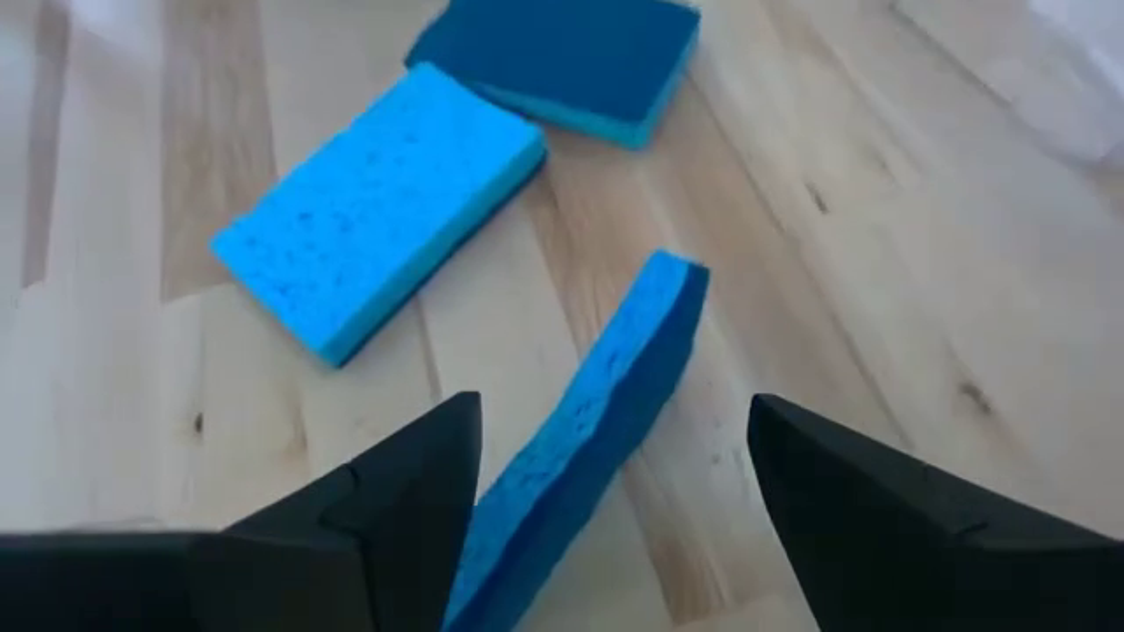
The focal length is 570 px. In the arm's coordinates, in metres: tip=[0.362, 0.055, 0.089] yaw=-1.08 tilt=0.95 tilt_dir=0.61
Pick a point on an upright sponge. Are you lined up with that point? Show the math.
Upright sponge: at (501, 545)
Where the gripper would land if lowered straight down: (623, 448)
Offset right in the image: about -0.024 m
Offset up in the image: about -0.021 m
Image right, in the arm's axes = (cos(yaw), sin(yaw)) = (cos(-1.08), sin(-1.08)) = (0.471, -0.882)
Image up, in the arm's axes = (-sin(yaw), cos(yaw)) = (0.882, 0.471)
Move = offset right * image right + offset up * image up = -0.024 * (0.471, -0.882) + (-0.021) * (0.882, 0.471) = (-0.030, 0.011) m
Goal = tip + move = (0.362, 0.055) + (-0.030, 0.011) = (0.332, 0.066) m
Length of the move = sqrt((-0.030)^2 + 0.011^2) = 0.032 m
Lined up (within 0.02 m)? 0.032 >= 0.02, so no
